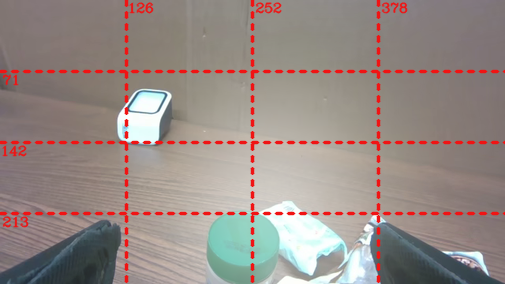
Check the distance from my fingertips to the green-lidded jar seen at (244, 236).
About 14.2 centimetres straight-line.
